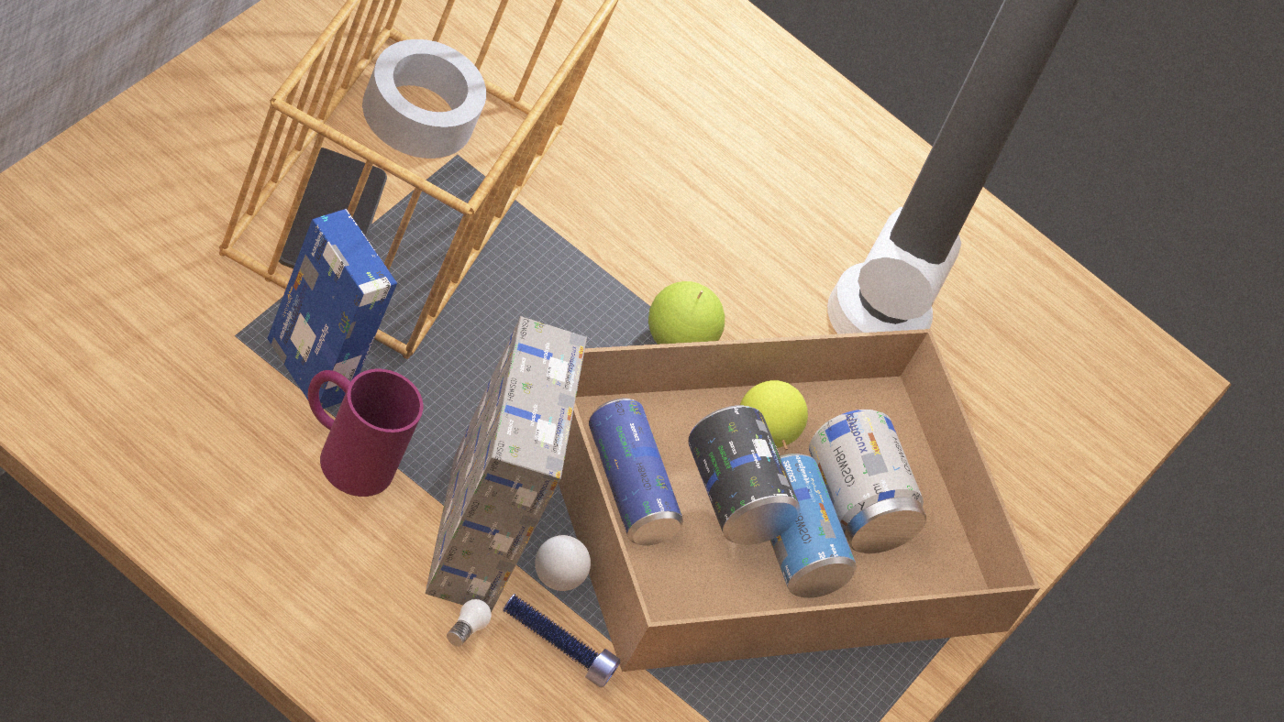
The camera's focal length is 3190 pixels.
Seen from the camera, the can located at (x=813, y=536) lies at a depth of ten feet.
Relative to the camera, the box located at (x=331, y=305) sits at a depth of nine feet.
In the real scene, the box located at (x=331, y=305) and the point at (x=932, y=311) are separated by two feet, point to point.
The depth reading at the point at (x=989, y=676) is twelve feet.
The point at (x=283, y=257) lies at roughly ten feet from the camera.
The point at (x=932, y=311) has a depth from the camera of ten feet.
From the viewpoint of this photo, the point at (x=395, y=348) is ten feet away.
